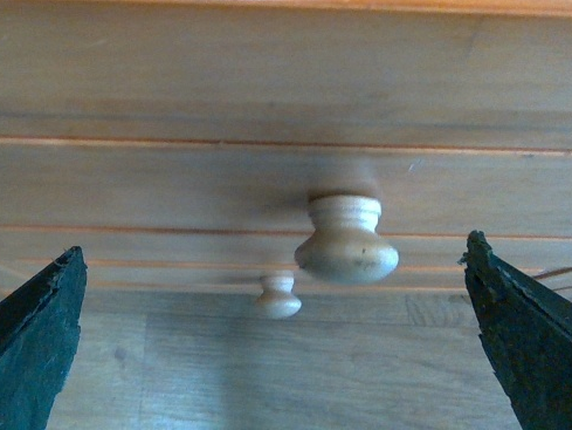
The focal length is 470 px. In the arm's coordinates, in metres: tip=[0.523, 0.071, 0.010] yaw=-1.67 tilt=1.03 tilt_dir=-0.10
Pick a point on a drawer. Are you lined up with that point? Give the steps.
Drawer: pixel (147, 185)
Where the gripper would land if lowered straight down: (237, 374)
Offset right in the image ≈ -0.027 m
Offset up in the image ≈ 0.016 m
Image right, in the arm's axes = (cos(yaw), sin(yaw)) = (cos(-1.67), sin(-1.67)) = (-0.099, -0.995)
Image up, in the arm's axes = (-sin(yaw), cos(yaw)) = (0.995, -0.099)
Move = offset right × image right + offset up × image up = -0.027 × (-0.099, -0.995) + 0.016 × (0.995, -0.099) = (0.019, 0.025) m
Target = tip + move = (0.523, 0.071) + (0.019, 0.025) = (0.542, 0.096) m
Distance to move = √(0.019² + 0.025²) = 0.031 m
Lined up (within 0.02 m)? 0.031 ≥ 0.02, so no
